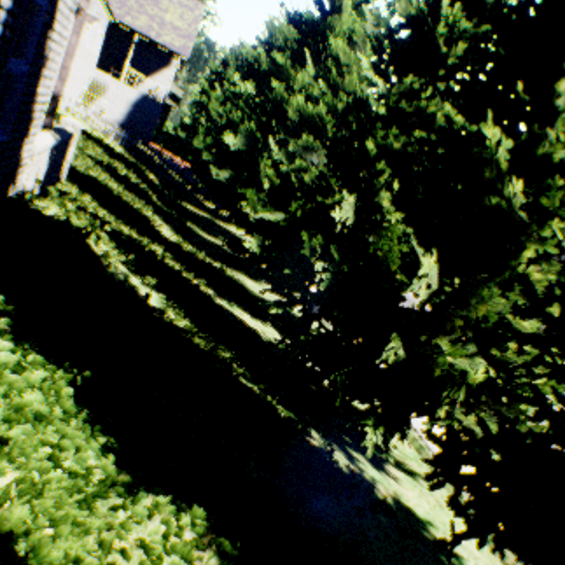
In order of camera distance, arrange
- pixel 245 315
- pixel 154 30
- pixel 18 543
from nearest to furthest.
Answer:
pixel 18 543, pixel 245 315, pixel 154 30

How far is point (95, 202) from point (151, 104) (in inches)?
1159

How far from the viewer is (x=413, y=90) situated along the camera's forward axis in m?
12.6

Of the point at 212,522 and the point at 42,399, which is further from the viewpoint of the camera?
the point at 212,522

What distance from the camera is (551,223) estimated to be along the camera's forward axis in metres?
7.39

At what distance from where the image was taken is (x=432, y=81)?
13065mm

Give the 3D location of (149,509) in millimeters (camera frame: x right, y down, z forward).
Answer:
(-872, 1515, 3558)

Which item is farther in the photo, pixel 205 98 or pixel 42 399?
pixel 205 98

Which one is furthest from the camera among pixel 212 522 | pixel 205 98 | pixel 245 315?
pixel 205 98

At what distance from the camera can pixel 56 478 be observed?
3174 mm

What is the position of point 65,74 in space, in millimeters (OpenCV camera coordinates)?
(-4129, -3863, 11761)

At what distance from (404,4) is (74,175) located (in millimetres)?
10344

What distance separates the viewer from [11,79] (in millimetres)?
6963

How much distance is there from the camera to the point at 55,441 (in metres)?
3.62

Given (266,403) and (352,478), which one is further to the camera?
(266,403)

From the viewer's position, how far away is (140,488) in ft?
12.7

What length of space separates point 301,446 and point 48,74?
6113 mm

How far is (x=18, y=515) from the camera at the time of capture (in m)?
2.76

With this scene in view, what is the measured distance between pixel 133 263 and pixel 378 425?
5078mm

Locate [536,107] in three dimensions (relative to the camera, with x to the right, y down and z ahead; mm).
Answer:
(3783, -2511, 8567)

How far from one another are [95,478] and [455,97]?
277 inches

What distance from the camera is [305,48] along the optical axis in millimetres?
23723

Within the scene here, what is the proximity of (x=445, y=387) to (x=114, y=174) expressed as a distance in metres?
18.0
